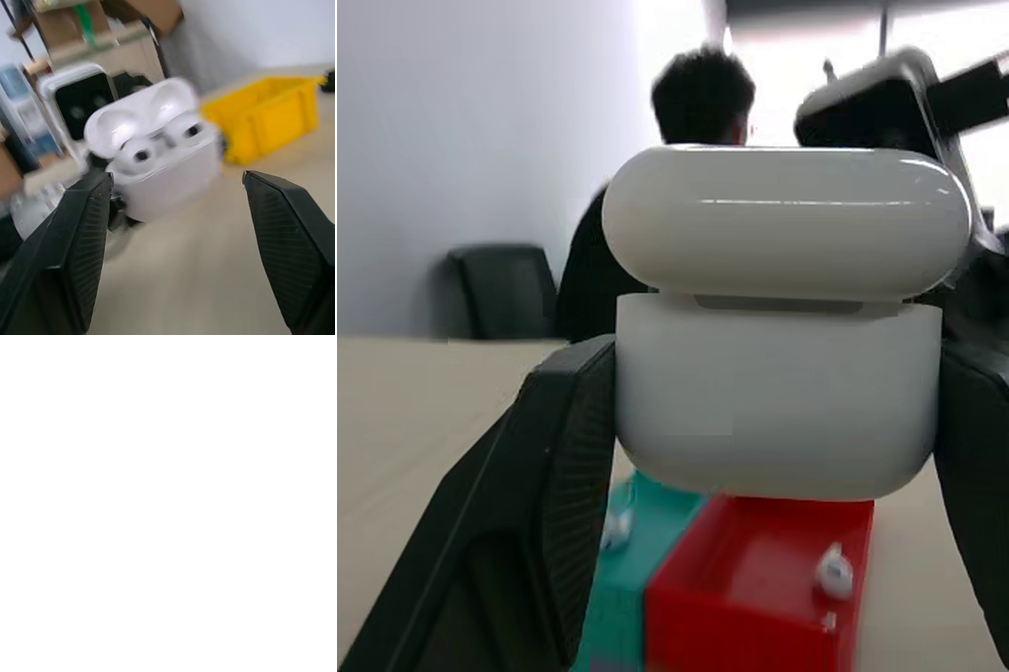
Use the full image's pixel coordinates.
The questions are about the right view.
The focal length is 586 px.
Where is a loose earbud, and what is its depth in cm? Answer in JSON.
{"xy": [835, 565], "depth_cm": 27.1}
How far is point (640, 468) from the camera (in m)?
0.09
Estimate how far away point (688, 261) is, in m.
0.08
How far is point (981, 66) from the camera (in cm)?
18.2
